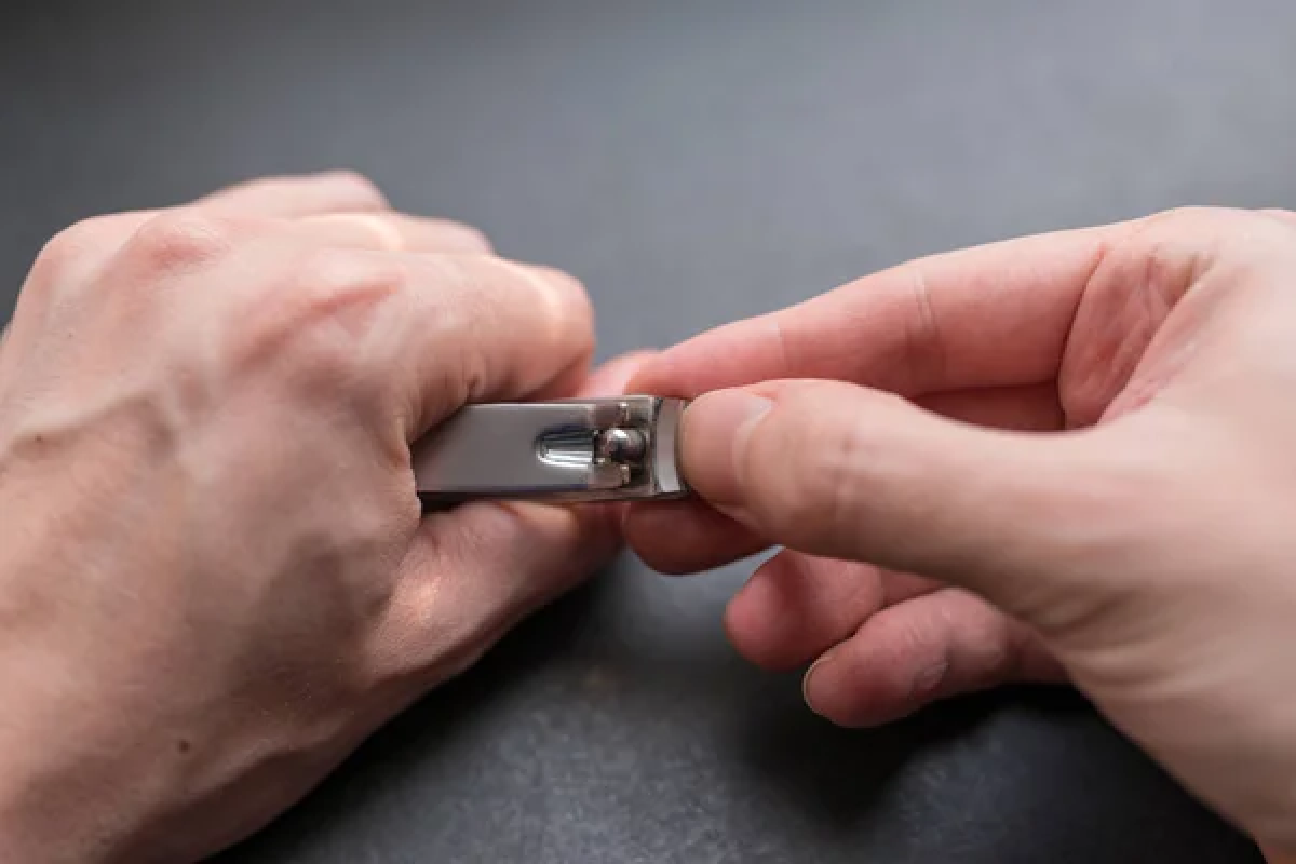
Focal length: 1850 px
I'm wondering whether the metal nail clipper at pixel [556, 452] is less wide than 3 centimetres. yes
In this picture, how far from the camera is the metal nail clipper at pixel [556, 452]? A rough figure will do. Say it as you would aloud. thirty-one centimetres
